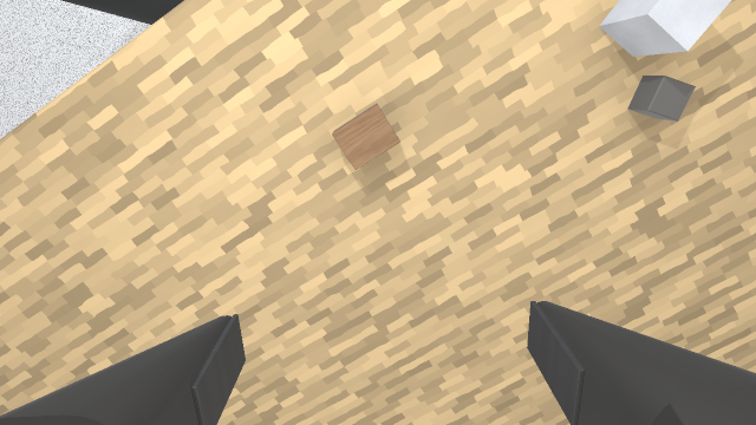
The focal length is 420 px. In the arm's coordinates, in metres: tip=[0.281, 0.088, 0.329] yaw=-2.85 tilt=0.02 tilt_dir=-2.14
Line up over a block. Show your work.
Block: at (365, 136)
Where the gripper would land: (372, 155)
Offset right in the picture ≈ -0.006 m
Offset up in the picture ≈ 0.023 m
Picture right, in the arm's axes = (cos(yaw), sin(yaw)) = (cos(-2.85), sin(-2.85)) = (-0.958, -0.287)
Picture up, in the arm's axes = (-sin(yaw), cos(yaw)) = (0.287, -0.958)
Move = offset right · picture right + offset up · picture up = -0.006 · (-0.958, -0.287) + 0.023 · (0.287, -0.958) = (0.012, -0.020) m
Goal = tip + move = (0.281, 0.088) + (0.012, -0.020) = (0.293, 0.068) m
Length of the move = √(0.012² + (-0.020)²) = 0.023 m
Lined up to begin with (within 0.02 m)? 0.023 ≥ 0.02, so no
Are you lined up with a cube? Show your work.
Cube: at (660, 97)
Where the gripper would land: (372, 155)
Offset right in the picture ≈ 0.264 m
Offset up in the picture ≈ 0.046 m
Picture right, in the arm's axes = (cos(yaw), sin(yaw)) = (cos(-2.85), sin(-2.85)) = (-0.958, -0.287)
Picture up, in the arm's axes = (-sin(yaw), cos(yaw)) = (0.287, -0.958)
Move = offset right · picture right + offset up · picture up = 0.264 · (-0.958, -0.287) + 0.046 · (0.287, -0.958) = (-0.240, -0.120) m
Goal = tip + move = (0.281, 0.088) + (-0.240, -0.120) = (0.041, -0.032) m
Length of the move = √((-0.240)² + (-0.120)²) = 0.268 m
Lined up (within 0.02 m)? 0.268 ≥ 0.02, so no
